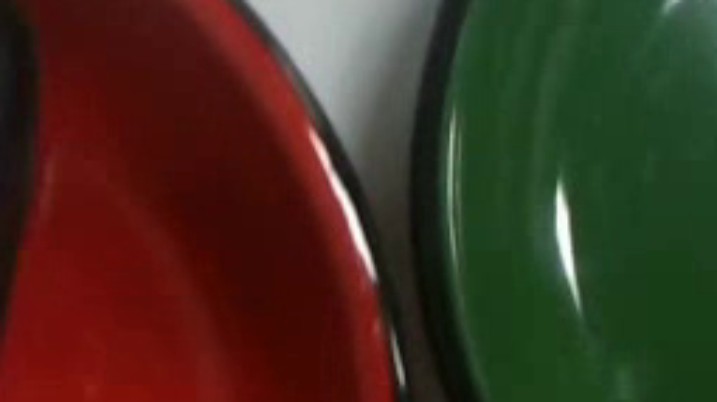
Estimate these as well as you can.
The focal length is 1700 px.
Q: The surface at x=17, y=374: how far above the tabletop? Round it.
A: It's 0 cm up.
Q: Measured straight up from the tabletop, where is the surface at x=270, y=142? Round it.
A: It's 3 cm up.
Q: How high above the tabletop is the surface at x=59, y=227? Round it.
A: Its height is 0 cm.
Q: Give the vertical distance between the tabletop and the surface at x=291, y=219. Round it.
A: It's 3 cm up.
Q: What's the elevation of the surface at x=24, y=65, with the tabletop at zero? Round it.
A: Its height is 4 cm.
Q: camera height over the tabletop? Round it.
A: It's 32 cm up.
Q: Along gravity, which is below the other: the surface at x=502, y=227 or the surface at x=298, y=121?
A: It's the surface at x=502, y=227.
